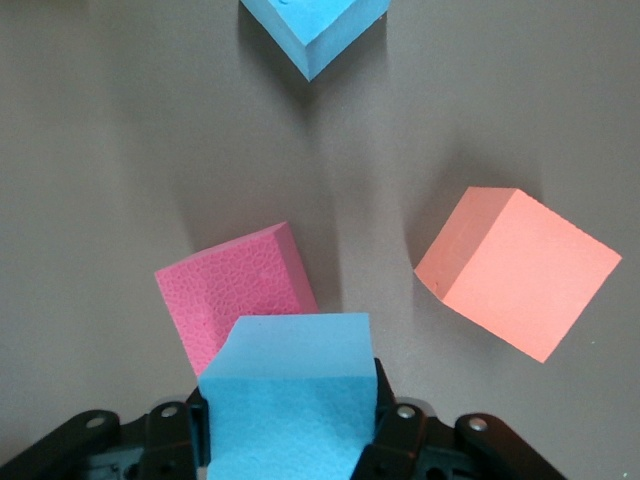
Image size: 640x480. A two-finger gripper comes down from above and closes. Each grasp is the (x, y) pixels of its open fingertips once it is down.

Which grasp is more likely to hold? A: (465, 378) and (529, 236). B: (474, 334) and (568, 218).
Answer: B

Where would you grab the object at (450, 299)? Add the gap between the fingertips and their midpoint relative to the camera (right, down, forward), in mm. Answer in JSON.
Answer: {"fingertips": [[484, 342], [514, 179]], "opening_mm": 90, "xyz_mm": [94, 10, 207]}

